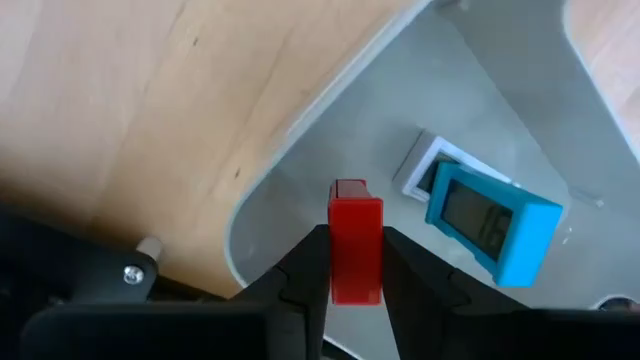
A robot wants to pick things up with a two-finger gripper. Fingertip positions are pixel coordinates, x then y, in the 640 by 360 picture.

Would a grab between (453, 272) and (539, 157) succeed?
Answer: Yes

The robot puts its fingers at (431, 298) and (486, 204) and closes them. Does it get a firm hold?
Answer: No

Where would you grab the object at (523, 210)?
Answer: [[457, 266], [533, 163]]

